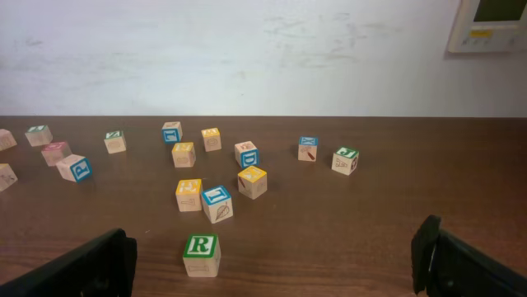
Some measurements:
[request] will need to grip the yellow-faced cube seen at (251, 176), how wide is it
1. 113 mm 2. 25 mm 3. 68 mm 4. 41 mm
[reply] 4
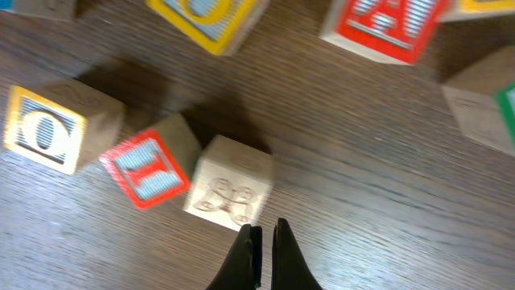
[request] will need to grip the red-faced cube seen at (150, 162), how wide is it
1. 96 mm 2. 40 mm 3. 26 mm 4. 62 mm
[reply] 2
